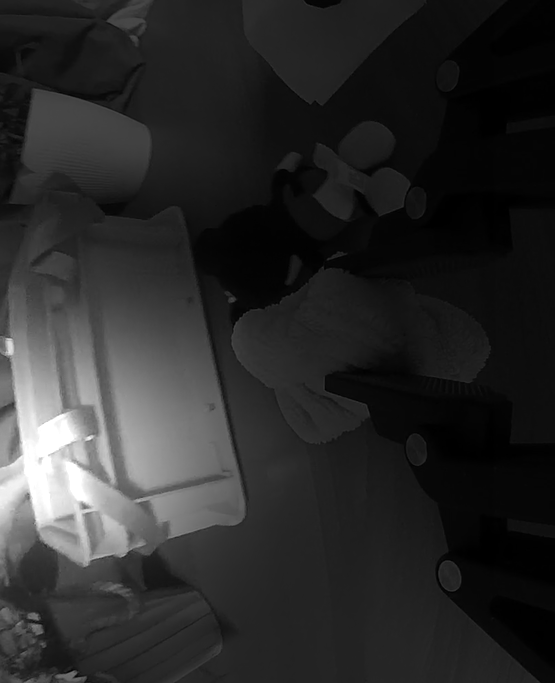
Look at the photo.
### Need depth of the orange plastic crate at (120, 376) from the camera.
Approximately 29.0 cm

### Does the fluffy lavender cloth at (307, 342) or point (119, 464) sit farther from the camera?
Point (119, 464)

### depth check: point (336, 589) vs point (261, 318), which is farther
Point (336, 589)

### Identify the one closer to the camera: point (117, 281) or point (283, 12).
Point (283, 12)

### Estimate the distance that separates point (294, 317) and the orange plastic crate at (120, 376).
Approximately 21.2 cm

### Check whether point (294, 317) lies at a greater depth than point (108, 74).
Nope

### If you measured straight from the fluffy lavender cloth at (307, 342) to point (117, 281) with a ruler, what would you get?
Approximately 24.3 cm

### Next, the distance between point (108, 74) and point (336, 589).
Approximately 63.7 cm

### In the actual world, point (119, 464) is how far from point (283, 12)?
Approximately 28.4 cm

